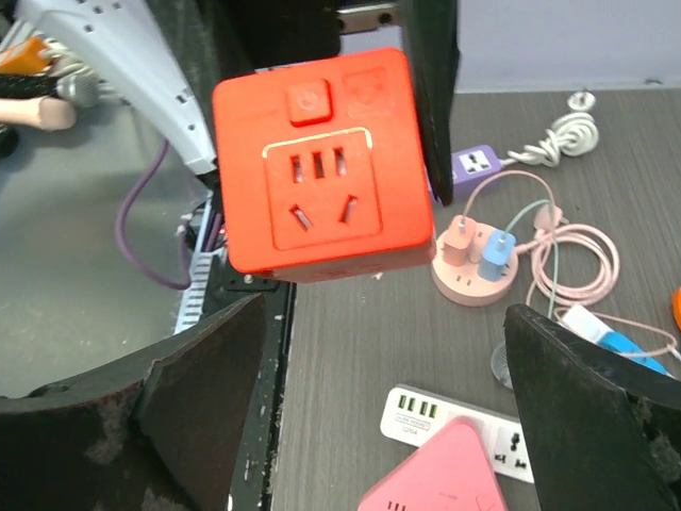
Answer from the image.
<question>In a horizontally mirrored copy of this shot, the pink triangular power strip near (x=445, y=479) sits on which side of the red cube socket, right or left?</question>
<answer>Left.</answer>
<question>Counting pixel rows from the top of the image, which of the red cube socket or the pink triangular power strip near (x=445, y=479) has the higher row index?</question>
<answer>The pink triangular power strip.</answer>
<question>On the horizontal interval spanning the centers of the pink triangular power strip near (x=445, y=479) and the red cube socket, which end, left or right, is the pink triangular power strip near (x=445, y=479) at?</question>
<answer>Right.</answer>
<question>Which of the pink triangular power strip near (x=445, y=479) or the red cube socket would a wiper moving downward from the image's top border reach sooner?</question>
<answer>The red cube socket.</answer>
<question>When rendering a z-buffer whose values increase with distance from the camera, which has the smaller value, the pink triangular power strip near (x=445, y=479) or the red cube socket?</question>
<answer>The red cube socket.</answer>
